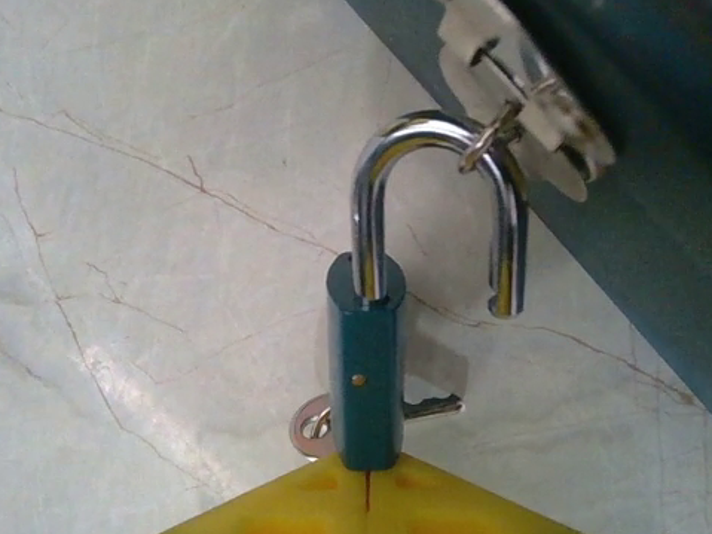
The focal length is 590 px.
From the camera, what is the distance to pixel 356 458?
0.275ft

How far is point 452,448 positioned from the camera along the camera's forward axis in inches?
4.10

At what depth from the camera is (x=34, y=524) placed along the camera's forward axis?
0.122 meters

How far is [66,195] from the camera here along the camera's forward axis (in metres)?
0.124

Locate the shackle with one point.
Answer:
(431, 150)

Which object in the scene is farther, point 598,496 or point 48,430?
point 48,430

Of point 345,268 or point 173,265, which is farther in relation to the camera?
point 173,265

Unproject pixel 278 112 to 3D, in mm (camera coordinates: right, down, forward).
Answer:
(-15, -30, 115)

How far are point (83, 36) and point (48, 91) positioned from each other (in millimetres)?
14

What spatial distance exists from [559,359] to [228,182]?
2.78 inches

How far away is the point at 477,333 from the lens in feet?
0.342

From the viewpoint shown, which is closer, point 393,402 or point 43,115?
point 393,402

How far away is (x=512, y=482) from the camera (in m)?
0.102

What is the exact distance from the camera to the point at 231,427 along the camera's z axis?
0.372ft

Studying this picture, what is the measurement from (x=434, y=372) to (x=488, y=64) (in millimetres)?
61

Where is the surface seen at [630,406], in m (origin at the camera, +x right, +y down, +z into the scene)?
(0.046, 0.024, 0.098)

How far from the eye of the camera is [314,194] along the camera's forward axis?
11.2cm

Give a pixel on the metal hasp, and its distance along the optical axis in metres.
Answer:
(513, 84), 0.057 metres

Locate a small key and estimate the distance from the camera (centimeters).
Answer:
(312, 426), 11.0 centimeters

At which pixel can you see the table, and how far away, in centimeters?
(69, 203), 12.4 centimeters

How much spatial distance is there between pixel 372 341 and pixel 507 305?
0.019 metres
